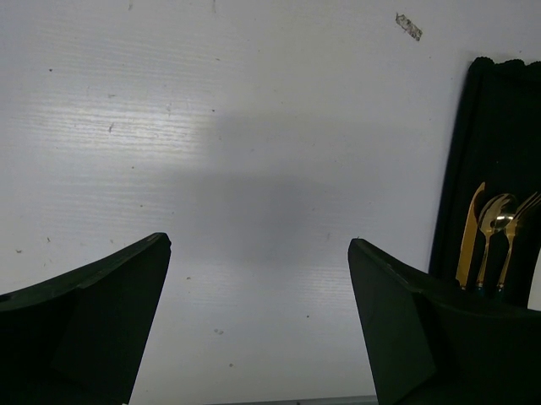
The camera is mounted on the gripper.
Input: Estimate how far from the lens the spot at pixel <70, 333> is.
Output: 78 mm
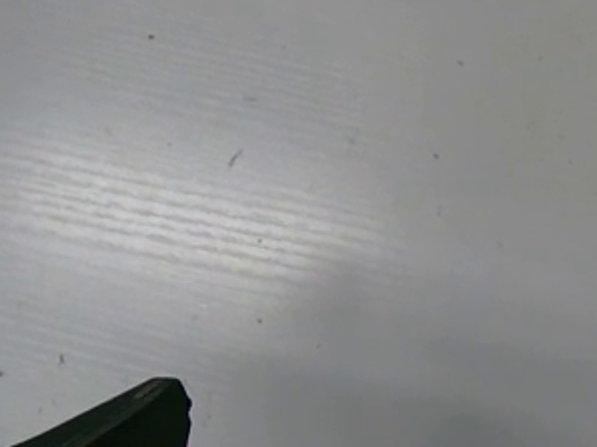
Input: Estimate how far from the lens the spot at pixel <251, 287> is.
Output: 343 mm
